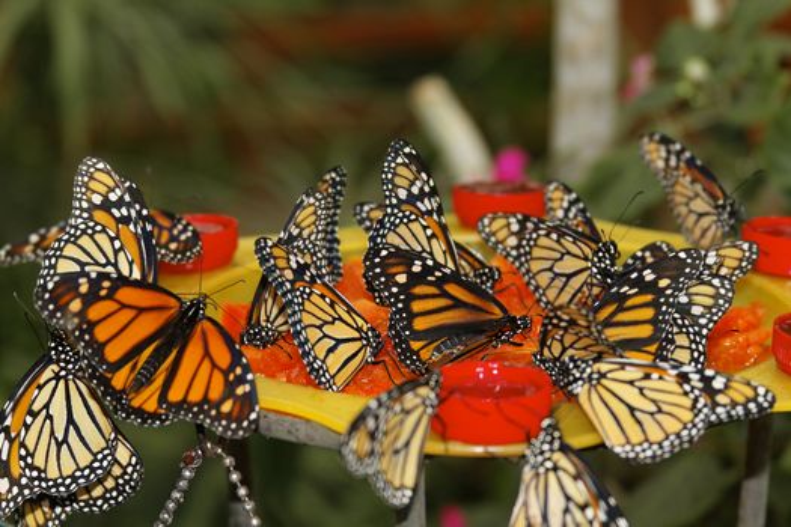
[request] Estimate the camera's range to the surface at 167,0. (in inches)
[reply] 47.1 in.
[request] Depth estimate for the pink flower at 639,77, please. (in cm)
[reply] 109.3 cm.
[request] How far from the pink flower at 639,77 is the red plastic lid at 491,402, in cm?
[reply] 54.6 cm.
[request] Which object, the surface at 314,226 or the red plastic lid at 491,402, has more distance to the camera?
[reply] The surface at 314,226.
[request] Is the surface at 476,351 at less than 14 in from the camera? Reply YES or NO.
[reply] NO.
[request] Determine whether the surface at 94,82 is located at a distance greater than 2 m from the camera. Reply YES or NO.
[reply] NO.
